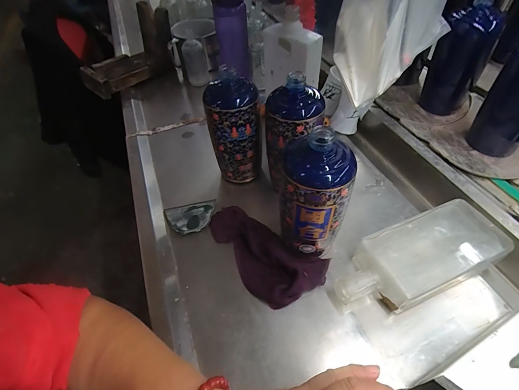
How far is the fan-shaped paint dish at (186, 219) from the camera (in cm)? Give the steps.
Opposite edges: (165, 216), (215, 206)
True span ≈ 8.3 cm
Span in the image = √((215 − 165)² + (216 − 206)²) = 51 px
Focal length ≈ 280 px
Distance from the camera = focal length × true span / span in the image = 280 × 8.3 / 51 = 45.6 cm
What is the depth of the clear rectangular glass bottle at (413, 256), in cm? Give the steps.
Opposite edges: (337, 297), (490, 221)
True span ≈ 22.0 cm
Span in the image = √((490 − 337)² + (297 − 221)²) = 171 px
Distance from the camera = focal length × true span / span in the image = 280 × 22.0 / 171 = 36.0 cm
